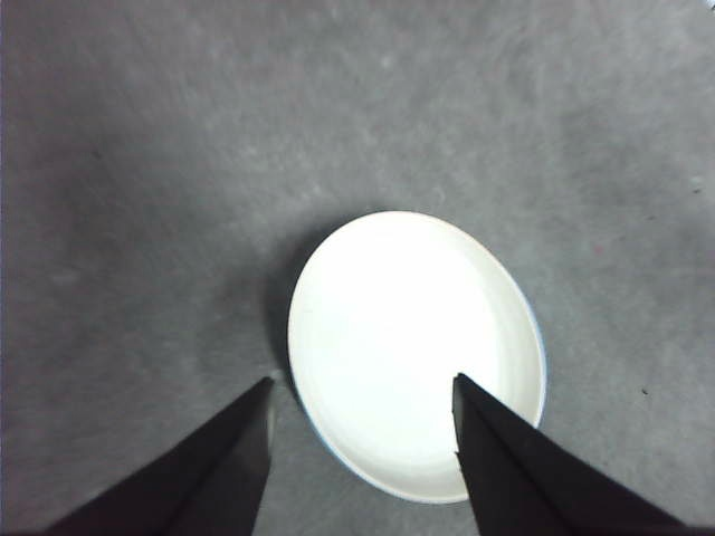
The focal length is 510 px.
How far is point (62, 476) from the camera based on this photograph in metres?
0.29

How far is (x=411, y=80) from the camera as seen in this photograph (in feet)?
1.59

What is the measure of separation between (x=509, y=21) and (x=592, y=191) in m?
0.21

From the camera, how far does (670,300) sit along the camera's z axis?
49.6 centimetres

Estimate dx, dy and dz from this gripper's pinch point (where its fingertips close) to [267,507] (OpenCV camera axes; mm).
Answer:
(-62, 119, 195)

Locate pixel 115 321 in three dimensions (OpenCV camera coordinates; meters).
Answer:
(-0.160, 0.034, 0.326)

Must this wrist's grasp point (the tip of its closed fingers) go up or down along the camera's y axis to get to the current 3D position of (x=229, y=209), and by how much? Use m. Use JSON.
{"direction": "up", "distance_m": 0.074}

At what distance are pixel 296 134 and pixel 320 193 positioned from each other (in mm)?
56

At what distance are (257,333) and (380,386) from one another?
0.312 feet

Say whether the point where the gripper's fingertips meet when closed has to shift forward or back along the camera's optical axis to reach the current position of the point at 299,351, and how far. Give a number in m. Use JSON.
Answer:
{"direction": "forward", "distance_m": 0.217}

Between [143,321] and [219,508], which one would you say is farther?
[143,321]

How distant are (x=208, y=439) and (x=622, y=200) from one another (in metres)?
0.53

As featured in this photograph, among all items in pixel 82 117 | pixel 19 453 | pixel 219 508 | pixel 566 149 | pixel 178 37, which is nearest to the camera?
pixel 219 508

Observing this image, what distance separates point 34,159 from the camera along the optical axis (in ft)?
1.13

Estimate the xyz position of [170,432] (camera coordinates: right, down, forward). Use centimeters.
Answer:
(-12.0, 10.1, 31.3)

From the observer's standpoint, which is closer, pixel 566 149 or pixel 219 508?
pixel 219 508

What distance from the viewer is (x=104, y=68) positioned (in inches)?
15.16

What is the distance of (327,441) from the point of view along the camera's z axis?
0.32 meters

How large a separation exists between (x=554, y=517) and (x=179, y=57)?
0.43 m

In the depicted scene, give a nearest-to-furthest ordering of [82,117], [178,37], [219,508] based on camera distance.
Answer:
[219,508] → [82,117] → [178,37]

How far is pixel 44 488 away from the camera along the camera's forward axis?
11.10 inches

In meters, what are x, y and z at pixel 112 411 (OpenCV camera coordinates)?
(-0.152, 0.086, 0.307)

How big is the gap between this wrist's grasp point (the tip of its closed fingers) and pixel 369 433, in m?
0.24

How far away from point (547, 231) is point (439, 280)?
0.14 meters

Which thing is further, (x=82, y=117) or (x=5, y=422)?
(x=82, y=117)

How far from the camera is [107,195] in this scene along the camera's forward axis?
0.35 m

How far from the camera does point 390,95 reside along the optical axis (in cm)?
46.9
